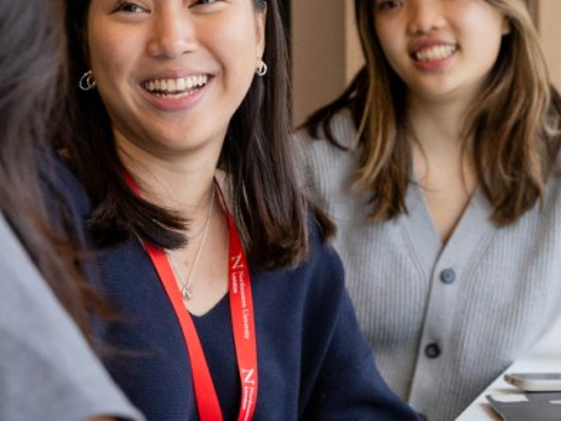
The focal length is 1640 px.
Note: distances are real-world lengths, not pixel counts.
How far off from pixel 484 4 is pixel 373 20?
0.69 feet

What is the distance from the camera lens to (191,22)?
6.79 ft

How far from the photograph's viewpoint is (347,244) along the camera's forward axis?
2.77 metres

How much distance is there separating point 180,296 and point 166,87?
0.27 metres

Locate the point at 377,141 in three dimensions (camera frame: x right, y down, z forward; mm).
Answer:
(168, -119, 2842)

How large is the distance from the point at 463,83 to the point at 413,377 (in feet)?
1.71

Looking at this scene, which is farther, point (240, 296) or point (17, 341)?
point (240, 296)

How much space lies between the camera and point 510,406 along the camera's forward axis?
7.14 feet

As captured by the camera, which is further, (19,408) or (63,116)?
(63,116)

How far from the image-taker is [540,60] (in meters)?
2.86

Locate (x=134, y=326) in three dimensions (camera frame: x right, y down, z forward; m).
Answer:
(-0.17, 0.13, 1.87)

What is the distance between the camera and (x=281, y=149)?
7.17 ft

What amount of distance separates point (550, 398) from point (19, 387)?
1.46 m

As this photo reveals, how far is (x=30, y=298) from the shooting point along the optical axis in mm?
911

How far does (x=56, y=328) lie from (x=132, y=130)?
1184 millimetres

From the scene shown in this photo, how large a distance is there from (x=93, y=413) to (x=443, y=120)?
2052mm

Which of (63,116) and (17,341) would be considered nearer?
(17,341)

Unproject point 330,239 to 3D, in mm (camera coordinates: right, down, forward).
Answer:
(66, 38, 2179)

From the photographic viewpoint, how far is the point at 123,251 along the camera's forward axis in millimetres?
1911

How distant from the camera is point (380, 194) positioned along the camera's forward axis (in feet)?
9.09

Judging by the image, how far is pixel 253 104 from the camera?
2.18 m
